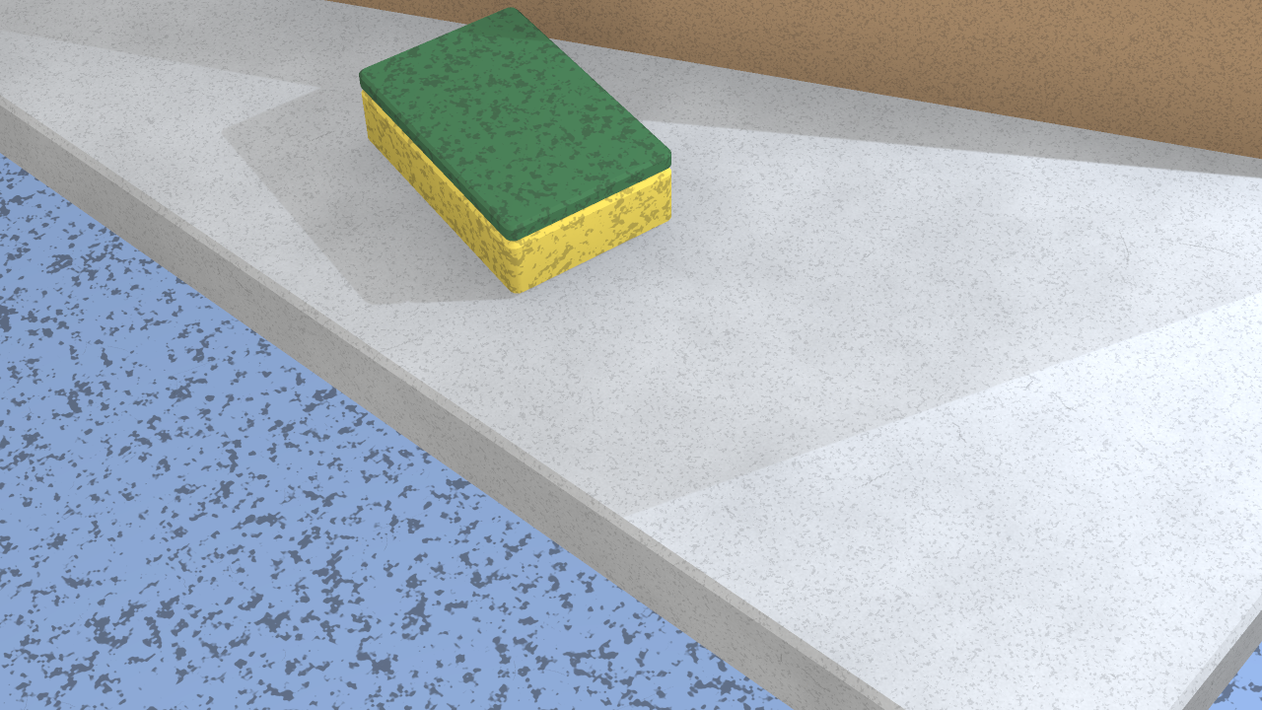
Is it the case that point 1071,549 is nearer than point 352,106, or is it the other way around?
point 1071,549

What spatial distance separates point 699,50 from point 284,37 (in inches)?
5.35

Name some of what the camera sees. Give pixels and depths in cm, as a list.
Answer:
- sponge (517, 148): 56.2 cm

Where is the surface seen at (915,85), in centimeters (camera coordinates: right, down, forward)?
(8.8, -8.4, 61.3)

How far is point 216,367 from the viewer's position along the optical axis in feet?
5.063

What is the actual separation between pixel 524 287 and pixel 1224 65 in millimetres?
214

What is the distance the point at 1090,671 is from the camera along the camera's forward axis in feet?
1.546

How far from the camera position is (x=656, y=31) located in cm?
62.6

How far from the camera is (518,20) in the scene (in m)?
0.603

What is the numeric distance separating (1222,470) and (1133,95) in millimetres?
134

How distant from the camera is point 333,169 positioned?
1.965 feet

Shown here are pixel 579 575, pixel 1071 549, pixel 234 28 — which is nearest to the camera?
pixel 1071 549

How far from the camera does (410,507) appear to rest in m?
1.444

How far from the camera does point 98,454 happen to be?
148.4 centimetres

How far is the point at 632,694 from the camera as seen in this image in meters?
1.331

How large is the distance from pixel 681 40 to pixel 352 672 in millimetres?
813

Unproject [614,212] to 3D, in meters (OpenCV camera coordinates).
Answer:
(-0.005, -0.041, 0.561)

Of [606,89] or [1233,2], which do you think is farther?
[606,89]
